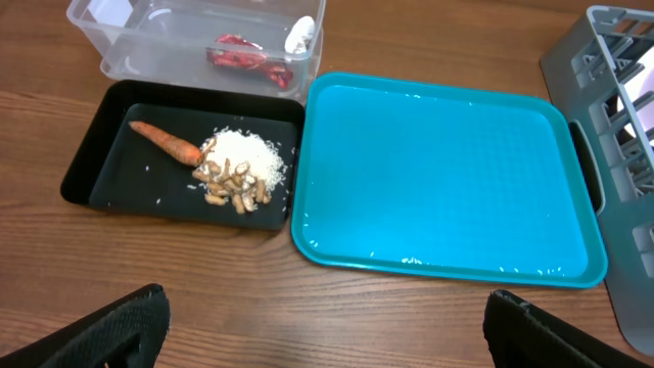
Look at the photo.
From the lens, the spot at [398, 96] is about 20.9 inches away.
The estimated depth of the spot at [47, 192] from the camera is 16.3 inches.
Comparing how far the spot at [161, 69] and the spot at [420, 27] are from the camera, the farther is the spot at [420, 27].
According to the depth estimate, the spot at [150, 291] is 3.4 inches from the camera.
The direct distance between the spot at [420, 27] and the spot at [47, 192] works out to 25.1 inches.
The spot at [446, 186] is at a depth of 18.5 inches.
